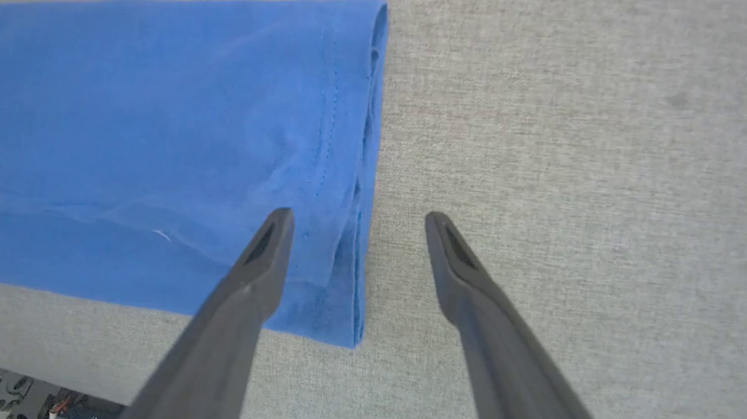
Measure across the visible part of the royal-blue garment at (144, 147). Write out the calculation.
Physical size ≈ 14.5 cm
Edge pixels: (144, 1), (144, 307)
Apparent size = 307 − 1 = 306 px
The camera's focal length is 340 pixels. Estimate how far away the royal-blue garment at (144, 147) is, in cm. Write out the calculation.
Depth = focal length × physical size / apparent size = 340 × 14.5 / 306 = 16.1 cm
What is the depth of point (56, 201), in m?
0.16
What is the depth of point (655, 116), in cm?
12.3
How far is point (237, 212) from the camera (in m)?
0.14
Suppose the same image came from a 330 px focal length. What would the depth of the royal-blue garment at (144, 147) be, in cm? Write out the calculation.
Depth = focal length × physical size / apparent size = 330 × 14.5 / 306 = 15.6 cm
